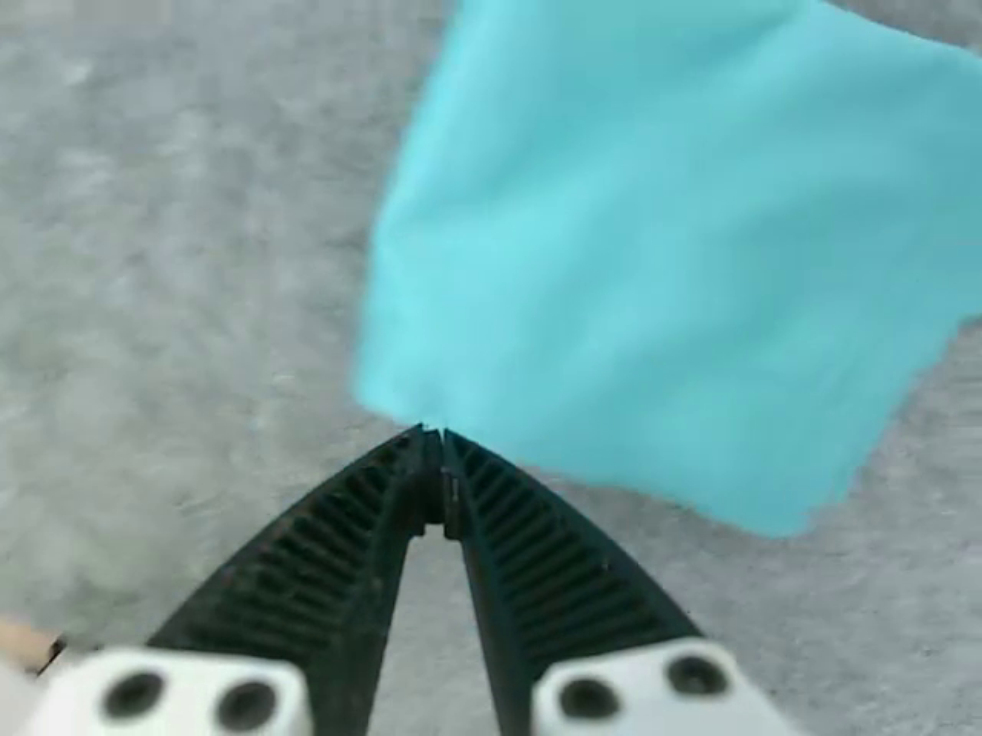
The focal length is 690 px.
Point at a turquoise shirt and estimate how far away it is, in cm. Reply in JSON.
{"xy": [660, 261], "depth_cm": 20.3}
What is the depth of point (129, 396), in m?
0.228
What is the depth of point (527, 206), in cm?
19.7
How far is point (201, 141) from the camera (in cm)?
20.0
